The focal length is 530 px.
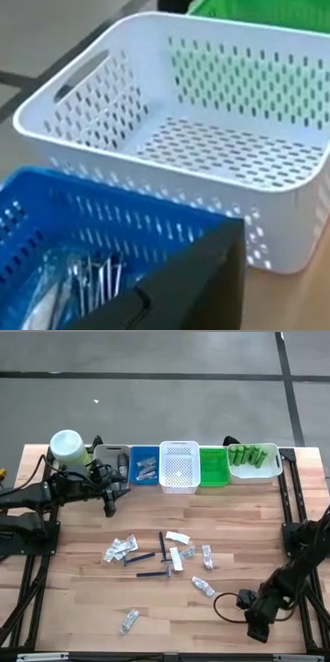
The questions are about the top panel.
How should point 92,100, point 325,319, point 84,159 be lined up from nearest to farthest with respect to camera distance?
point 325,319 → point 84,159 → point 92,100

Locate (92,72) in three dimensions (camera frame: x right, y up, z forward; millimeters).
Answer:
(-48, 65, 392)

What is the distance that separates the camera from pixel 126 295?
0.077m

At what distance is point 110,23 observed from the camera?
8.220ft

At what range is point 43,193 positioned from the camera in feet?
1.158

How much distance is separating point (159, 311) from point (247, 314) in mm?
247

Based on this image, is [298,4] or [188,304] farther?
[298,4]

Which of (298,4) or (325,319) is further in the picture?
(298,4)

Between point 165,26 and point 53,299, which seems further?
point 165,26

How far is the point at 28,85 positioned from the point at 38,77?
0.063 meters

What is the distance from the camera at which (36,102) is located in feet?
1.166

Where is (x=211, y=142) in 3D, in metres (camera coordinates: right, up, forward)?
(0.037, 0.017, 0.415)

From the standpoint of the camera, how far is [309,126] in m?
0.391

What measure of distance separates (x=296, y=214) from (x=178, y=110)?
0.203m

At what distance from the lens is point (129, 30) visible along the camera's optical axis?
0.412m

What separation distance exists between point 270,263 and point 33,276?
5.87 inches

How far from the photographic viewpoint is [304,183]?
250 millimetres

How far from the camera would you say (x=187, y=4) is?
21.31 inches

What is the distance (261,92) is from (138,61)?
10.0 centimetres

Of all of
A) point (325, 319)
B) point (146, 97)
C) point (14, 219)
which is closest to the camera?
point (325, 319)

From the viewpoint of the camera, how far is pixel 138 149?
1.404ft

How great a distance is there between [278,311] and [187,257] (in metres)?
0.230

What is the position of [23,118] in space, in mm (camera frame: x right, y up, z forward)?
(-82, 28, 346)
